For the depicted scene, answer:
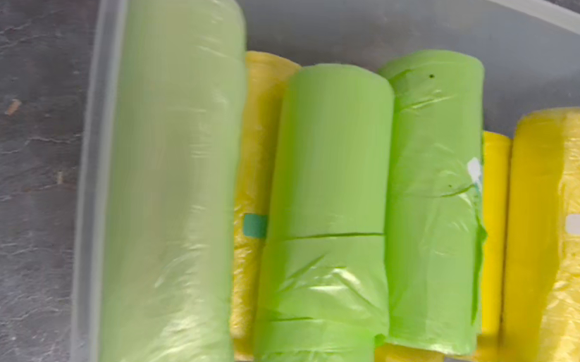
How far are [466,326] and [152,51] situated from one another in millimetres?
166

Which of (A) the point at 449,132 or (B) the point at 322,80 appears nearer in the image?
(B) the point at 322,80

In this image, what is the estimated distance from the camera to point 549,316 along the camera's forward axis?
0.893ft

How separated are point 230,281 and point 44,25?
6.32 inches

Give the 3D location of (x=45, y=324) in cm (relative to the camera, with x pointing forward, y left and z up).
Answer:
(21.4, 12.1, -6.6)

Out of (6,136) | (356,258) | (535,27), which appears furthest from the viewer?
(535,27)

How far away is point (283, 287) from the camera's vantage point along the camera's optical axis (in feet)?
0.611

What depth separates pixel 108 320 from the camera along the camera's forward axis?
14.4 centimetres

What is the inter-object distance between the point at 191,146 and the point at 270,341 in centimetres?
7.9

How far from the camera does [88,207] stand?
0.484ft

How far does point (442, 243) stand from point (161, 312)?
12.6 centimetres

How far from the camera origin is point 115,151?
152 mm

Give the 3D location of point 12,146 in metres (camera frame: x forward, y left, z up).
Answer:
(0.214, 0.136, 0.016)

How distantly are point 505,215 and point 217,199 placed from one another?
206 mm

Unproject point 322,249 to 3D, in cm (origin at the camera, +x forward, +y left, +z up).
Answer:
(18.8, -1.1, -2.5)

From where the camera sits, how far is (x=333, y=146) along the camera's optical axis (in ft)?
0.651

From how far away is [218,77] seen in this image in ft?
0.555

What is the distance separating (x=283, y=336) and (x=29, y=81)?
0.550 ft

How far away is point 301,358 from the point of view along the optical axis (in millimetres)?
180

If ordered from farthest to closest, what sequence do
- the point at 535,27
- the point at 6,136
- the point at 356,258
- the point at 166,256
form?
the point at 535,27 > the point at 6,136 > the point at 356,258 > the point at 166,256

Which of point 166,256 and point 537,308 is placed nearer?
point 166,256

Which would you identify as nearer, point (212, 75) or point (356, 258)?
point (212, 75)

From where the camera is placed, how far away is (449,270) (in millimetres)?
215
